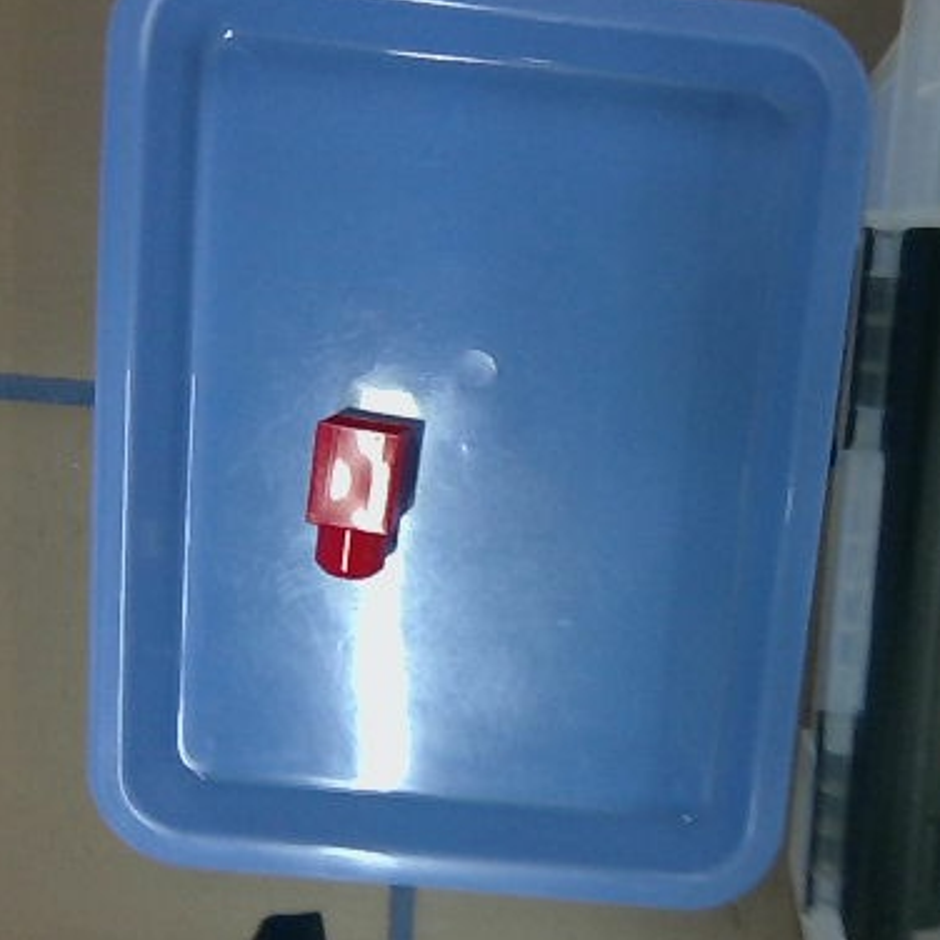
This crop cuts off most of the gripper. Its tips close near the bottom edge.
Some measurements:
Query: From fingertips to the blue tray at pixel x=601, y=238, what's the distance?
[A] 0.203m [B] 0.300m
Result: [B]
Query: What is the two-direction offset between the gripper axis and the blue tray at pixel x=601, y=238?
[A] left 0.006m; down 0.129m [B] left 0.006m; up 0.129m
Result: [B]
